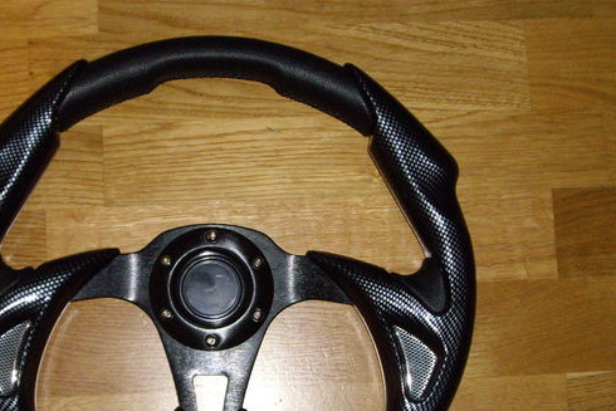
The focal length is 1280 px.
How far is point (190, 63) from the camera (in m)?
0.858
